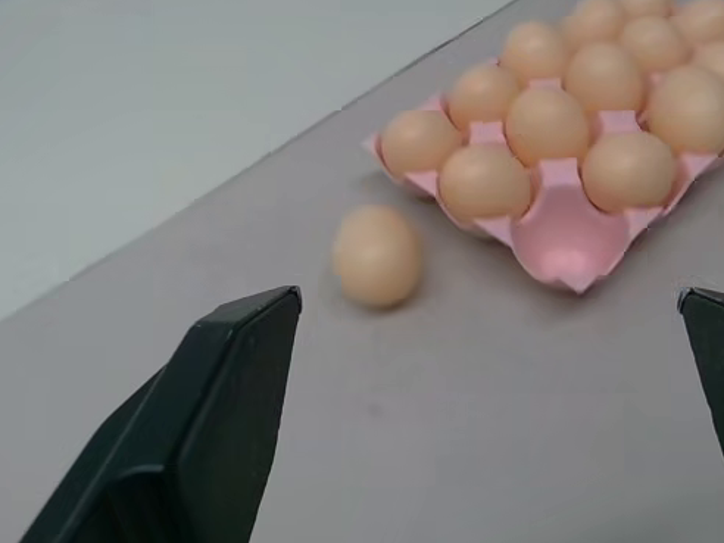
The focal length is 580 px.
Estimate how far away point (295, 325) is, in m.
0.10
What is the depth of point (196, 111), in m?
0.37
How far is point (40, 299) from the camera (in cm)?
26.9
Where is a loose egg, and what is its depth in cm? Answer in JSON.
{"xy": [378, 256], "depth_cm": 23.6}
